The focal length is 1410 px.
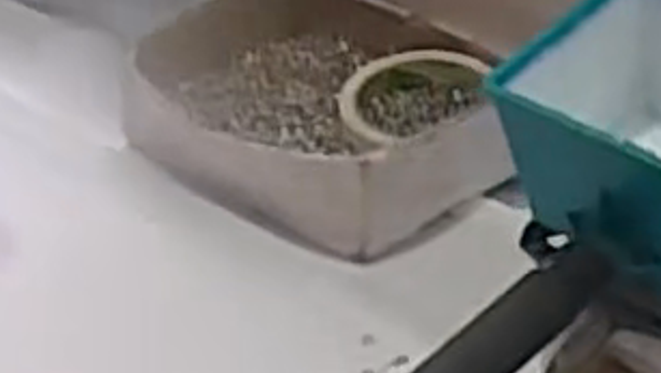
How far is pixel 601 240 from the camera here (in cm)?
53.3

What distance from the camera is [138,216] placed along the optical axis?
0.786 m

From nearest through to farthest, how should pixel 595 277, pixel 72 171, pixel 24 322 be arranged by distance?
pixel 595 277 < pixel 24 322 < pixel 72 171

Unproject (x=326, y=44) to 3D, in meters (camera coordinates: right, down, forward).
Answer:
(-0.003, -0.092, 0.918)

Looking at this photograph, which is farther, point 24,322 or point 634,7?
point 24,322

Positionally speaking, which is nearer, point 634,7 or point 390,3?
point 634,7

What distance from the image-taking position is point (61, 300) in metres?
0.729

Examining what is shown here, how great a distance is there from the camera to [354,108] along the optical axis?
0.814 meters

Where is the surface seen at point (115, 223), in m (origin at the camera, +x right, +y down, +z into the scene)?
(-0.119, 0.020, 0.785)

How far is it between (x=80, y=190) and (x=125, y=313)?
0.129 m

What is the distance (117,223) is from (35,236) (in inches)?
1.78

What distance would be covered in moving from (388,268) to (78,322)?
159mm

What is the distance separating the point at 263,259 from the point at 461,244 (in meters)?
0.104

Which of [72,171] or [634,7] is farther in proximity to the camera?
[72,171]

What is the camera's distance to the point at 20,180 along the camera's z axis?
0.836 meters

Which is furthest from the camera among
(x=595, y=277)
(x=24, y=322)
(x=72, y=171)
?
(x=72, y=171)

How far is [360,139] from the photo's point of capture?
80.0 cm

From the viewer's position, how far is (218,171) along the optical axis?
0.773m

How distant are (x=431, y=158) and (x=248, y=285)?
0.397ft

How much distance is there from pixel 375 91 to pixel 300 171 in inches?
4.58

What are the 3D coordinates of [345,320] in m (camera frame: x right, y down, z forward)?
(0.007, 0.065, 0.687)

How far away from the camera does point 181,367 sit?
2.208 ft

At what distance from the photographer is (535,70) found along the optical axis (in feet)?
1.779
